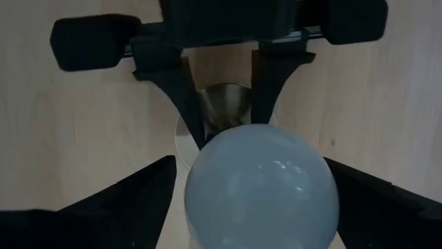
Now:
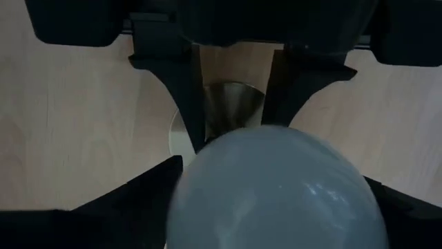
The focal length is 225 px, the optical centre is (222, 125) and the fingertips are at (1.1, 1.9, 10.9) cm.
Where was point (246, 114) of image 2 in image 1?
[241, 112]
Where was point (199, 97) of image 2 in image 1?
[195, 99]
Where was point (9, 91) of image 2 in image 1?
[42, 118]
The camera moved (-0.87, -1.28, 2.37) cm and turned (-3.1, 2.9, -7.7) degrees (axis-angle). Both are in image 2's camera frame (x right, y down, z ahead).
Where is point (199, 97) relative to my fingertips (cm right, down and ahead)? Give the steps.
Same point in image 1: (195, 99)
Lens distortion: small
Corrected for the turn = (195, 99) rotated by (3.1, -2.9, 7.7) degrees = (188, 82)
Parallax in y = 82 - 97 = -15 px
Pixels from centre = 82 - 125 = -43 px
Depth = (focal length · move down - pixels from centre · move ahead) / parallax = (225 · (-1.28) - (-43) · 2.37) / (-15) = (-288 - (-101.91)) / (-15) = -186.09 / (-15) = 12.4 cm
Right of the camera = (x - centre x) · depth / focal length = (199 - 222) · 12.4 / 225 = -1.3 cm
Down from the camera = (y - centre y) · depth / focal length = (97 - 125) · 12.4 / 225 = -1.5 cm
From the fingertips = (right, down, depth) - fingertips = (-1.3, -1.5, 12.4) - (1.1, 1.9, 10.9) = (-2.4, -3.4, 1.5) cm
Between the fingers? no
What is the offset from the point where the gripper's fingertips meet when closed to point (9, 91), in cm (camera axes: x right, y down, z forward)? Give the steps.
Same point in image 1: (42, 118)
Lens distortion: small
Corrected for the turn = (42, 118) rotated by (3.1, -2.9, 7.7) degrees = (25, 79)
Parallax in x = 25 - 9 = 16 px
Pixels from centre = 25 - 222 = -197 px
Depth = (focal length · move right - pixels from centre · move ahead) / parallax = (225 · (-0.87) - (-197) · 2.37) / 16 = (-195.75 - (-466.89)) / 16 = 271.14 / 16 = 16.9 cm
Right of the camera ≈ -16.2 cm
Down from the camera ≈ -2.6 cm
From the fingertips = (right, down, depth) - fingertips = (-16.2, -2.6, 16.9) - (1.1, 1.9, 10.9) = (-17.3, -4.5, 6.0) cm
Between the fingers? no
